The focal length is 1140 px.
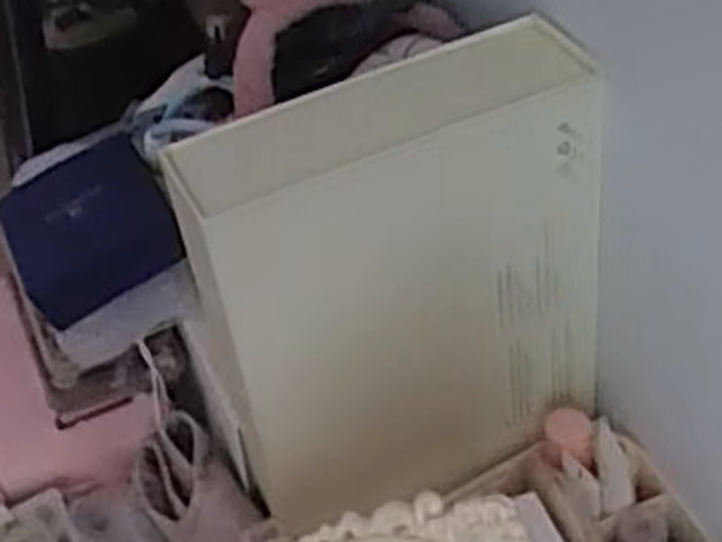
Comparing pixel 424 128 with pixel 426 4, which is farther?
pixel 426 4

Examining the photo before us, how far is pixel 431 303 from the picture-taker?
54.6 cm

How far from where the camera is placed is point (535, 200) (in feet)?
1.682

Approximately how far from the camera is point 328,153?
1.494 ft

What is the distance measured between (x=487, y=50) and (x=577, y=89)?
0.048m

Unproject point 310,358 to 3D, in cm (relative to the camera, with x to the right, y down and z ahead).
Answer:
(-2.5, 4.3, 56.5)

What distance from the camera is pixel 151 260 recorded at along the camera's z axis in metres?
0.655

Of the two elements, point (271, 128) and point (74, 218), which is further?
point (74, 218)

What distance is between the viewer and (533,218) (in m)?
0.520

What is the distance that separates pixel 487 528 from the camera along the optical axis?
316 millimetres

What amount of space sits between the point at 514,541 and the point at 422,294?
238mm

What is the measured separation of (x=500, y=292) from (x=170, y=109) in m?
0.233

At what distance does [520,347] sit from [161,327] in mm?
212

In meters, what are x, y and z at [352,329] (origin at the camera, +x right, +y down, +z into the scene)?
(-0.004, 0.028, 0.552)

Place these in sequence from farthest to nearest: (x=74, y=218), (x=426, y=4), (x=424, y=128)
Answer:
(x=74, y=218), (x=426, y=4), (x=424, y=128)

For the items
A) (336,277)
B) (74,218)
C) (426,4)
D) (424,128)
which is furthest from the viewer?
(74,218)

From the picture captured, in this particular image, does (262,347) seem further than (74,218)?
No

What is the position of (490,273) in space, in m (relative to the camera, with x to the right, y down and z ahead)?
(0.061, 0.001, 0.537)

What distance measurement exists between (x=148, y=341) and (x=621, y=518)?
11.13 inches

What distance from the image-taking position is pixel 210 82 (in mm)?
612

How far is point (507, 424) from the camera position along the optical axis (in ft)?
1.980

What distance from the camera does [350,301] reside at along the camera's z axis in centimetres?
53.6
